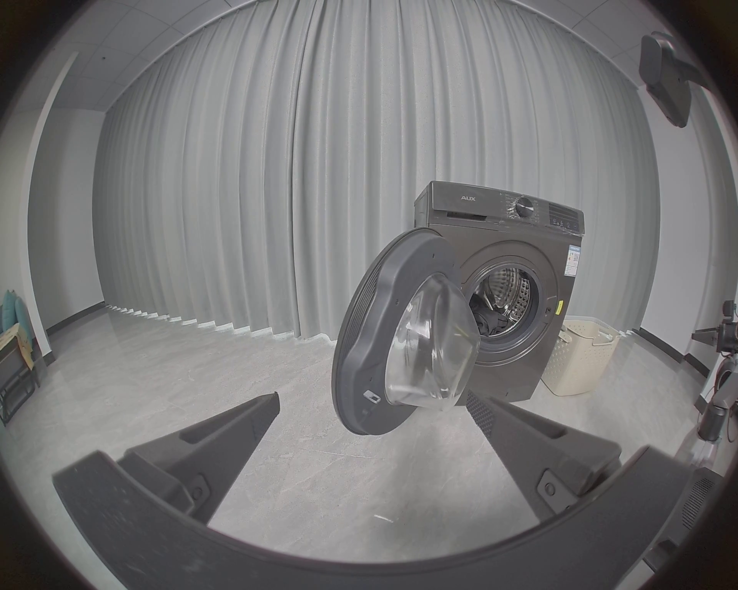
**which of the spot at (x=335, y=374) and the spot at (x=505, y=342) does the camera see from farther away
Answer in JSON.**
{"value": "spot at (x=505, y=342)"}

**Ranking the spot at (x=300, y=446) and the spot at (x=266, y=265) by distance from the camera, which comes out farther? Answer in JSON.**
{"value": "spot at (x=266, y=265)"}

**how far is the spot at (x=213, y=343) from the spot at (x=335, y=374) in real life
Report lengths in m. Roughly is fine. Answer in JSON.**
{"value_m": 1.34}

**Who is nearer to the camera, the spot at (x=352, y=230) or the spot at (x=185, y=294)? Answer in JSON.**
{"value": "spot at (x=352, y=230)"}

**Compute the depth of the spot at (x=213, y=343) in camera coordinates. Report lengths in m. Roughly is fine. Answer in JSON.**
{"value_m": 1.12}

